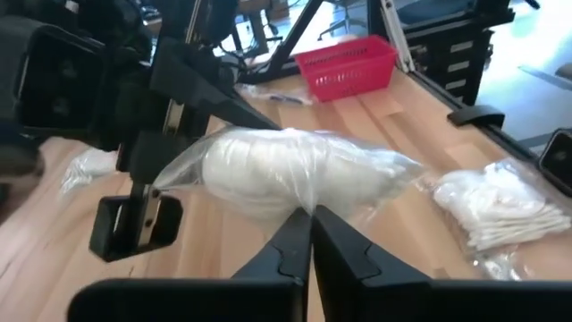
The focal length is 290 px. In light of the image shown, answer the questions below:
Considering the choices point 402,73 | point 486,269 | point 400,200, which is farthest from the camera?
point 402,73

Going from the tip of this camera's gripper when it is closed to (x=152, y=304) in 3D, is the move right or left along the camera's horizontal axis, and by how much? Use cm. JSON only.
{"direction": "left", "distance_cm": 2.6}

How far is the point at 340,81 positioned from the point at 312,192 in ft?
1.278

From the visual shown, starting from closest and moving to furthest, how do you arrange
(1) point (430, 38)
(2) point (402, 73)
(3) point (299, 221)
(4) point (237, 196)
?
(3) point (299, 221), (4) point (237, 196), (2) point (402, 73), (1) point (430, 38)

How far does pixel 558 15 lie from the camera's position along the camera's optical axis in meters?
2.585

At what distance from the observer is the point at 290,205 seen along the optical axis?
0.112 m

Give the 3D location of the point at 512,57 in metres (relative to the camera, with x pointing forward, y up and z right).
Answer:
(2.173, 0.805, 1.706)

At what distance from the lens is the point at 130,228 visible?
175 mm

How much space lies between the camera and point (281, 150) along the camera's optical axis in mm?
118

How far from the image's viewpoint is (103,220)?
6.54 inches

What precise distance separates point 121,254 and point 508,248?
0.281 m

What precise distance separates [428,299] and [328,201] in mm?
75

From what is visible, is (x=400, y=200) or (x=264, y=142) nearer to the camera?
(x=264, y=142)

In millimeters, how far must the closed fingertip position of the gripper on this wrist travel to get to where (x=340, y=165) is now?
21

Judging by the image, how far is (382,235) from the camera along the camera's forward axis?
0.866 feet

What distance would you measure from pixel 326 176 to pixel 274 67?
1.709 ft

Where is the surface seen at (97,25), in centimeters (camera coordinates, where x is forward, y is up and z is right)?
(15.7, 7.6, -10.4)

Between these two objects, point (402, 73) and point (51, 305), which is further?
point (402, 73)

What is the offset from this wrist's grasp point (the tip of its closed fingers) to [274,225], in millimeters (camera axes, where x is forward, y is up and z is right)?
(12, -7, -16)

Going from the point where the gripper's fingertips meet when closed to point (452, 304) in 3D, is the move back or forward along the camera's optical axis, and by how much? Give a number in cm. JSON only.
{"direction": "back", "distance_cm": 7.5}

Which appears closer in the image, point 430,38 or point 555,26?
point 430,38

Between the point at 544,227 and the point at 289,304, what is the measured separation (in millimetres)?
284

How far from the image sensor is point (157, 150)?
15.4 cm

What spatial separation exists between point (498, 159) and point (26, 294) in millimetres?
510

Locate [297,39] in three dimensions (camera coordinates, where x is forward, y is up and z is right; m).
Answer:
(0.566, 0.243, 0.018)

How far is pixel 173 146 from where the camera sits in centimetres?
15.7

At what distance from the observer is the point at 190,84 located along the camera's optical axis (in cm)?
15.1
